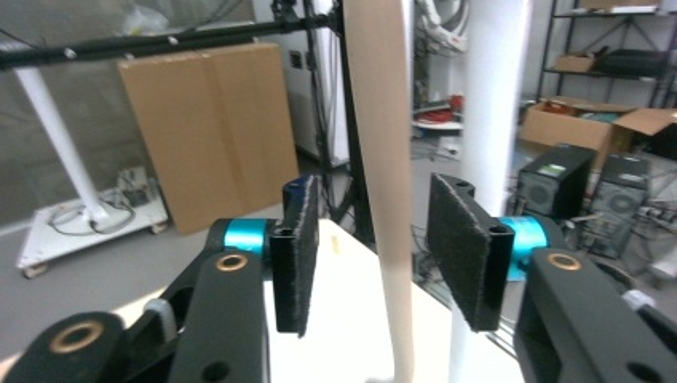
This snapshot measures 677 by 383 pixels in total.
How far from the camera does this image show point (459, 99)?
2.75 m

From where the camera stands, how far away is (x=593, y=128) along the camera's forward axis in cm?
202.9

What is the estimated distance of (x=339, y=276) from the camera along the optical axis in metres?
0.57

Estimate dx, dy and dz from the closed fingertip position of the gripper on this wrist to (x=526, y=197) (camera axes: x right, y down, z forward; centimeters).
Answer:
(80.1, 2.0, 137.9)

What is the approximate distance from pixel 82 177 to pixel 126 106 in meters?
0.55

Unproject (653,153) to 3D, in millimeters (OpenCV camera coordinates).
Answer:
(1904, -223, 2080)

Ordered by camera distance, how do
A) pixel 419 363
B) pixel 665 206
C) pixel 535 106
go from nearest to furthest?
pixel 419 363, pixel 665 206, pixel 535 106

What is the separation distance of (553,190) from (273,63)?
55.56 inches

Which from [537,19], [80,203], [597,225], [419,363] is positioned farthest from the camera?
[537,19]

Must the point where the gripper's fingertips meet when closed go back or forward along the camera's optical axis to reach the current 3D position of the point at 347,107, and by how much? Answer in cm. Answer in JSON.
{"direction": "forward", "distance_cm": 128.0}

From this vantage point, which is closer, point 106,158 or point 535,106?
point 106,158

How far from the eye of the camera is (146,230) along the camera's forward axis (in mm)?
1960

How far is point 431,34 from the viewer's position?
2.52 metres

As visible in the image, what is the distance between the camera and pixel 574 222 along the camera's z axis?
4.784ft

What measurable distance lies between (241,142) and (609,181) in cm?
166.5

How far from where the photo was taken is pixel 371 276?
0.57 metres

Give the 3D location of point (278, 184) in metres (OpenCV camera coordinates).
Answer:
(-0.352, -0.039, 2.048)

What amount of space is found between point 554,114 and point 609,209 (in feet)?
3.56

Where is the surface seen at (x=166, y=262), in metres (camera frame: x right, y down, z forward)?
(-0.841, 0.351, 1.695)

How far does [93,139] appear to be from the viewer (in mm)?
2084

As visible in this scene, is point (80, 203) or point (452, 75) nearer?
point (80, 203)

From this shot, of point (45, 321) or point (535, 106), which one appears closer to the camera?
point (45, 321)

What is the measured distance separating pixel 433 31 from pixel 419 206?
4.476 feet

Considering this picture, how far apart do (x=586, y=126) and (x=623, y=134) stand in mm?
201

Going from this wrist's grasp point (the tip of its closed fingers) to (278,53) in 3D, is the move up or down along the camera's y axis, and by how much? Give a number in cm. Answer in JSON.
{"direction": "up", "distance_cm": 70.9}

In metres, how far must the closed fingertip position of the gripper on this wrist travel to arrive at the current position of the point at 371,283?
0.46

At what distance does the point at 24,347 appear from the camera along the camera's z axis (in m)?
1.33
